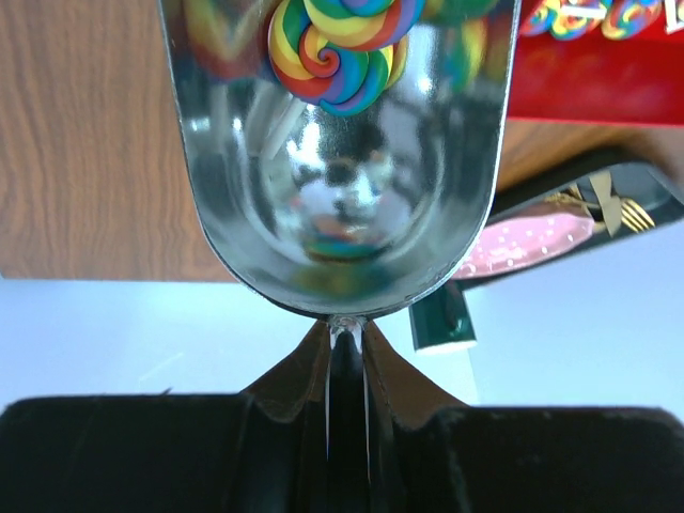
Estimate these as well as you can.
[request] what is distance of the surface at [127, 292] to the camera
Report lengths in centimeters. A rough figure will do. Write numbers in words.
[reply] Fifty-three centimetres.
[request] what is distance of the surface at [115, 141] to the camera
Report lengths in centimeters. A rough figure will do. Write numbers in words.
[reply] Twenty-five centimetres.
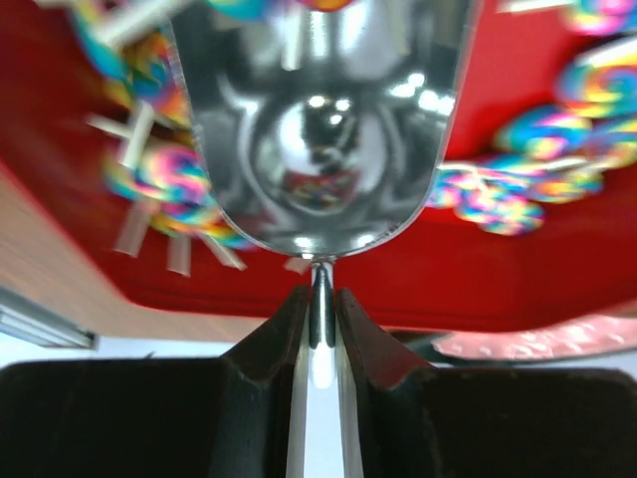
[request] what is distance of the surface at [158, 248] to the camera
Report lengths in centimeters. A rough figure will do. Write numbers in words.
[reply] Eighteen centimetres.
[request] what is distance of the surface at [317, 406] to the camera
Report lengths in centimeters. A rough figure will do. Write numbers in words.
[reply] Fifty-nine centimetres.
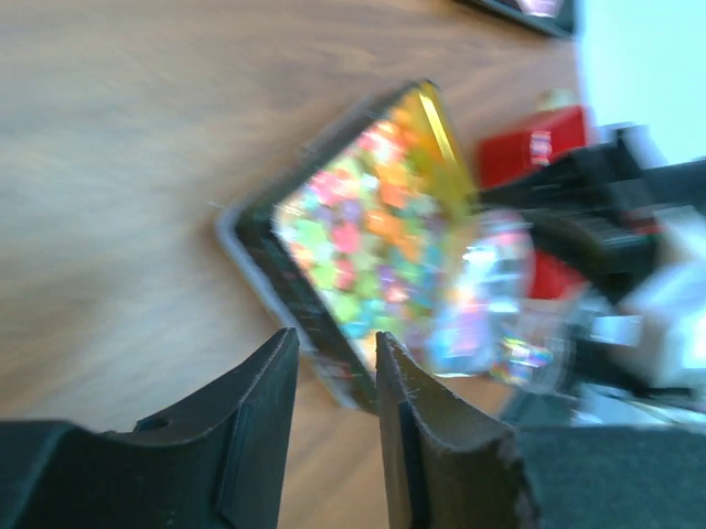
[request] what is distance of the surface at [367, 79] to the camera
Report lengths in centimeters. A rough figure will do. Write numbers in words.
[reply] Thirty-two centimetres.
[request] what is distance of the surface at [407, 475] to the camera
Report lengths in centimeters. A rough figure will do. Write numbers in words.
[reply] Seven centimetres.
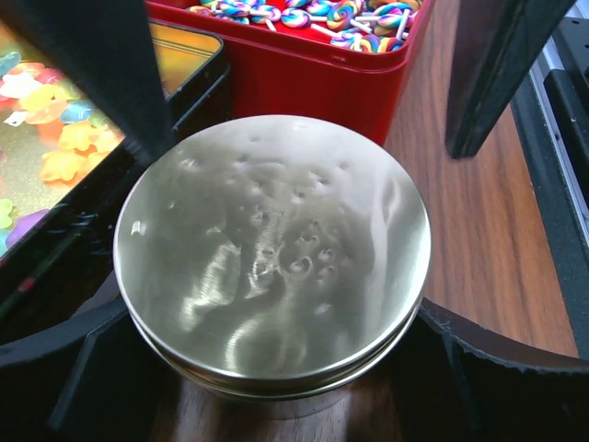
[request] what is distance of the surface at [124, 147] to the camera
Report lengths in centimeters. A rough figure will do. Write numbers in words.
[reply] Twelve centimetres.
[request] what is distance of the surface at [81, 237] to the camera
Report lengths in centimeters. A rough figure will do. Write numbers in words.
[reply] Twelve centimetres.
